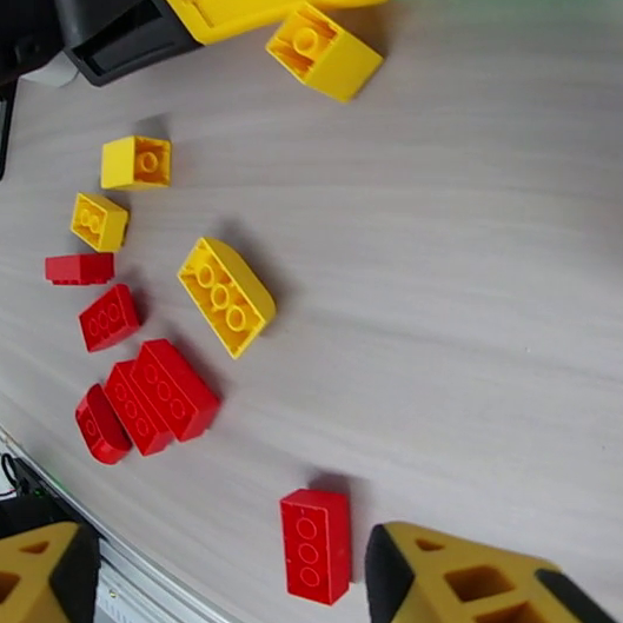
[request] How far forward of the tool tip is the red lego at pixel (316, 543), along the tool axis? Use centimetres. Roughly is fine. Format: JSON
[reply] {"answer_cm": 10}
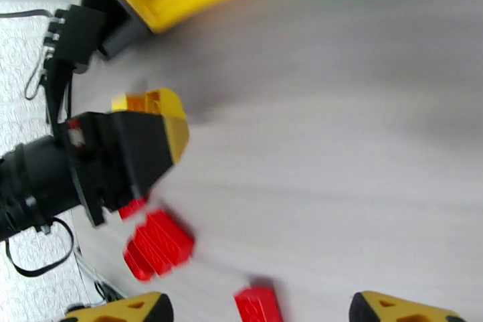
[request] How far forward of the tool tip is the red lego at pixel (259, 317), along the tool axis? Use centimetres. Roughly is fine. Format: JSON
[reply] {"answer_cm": 9}
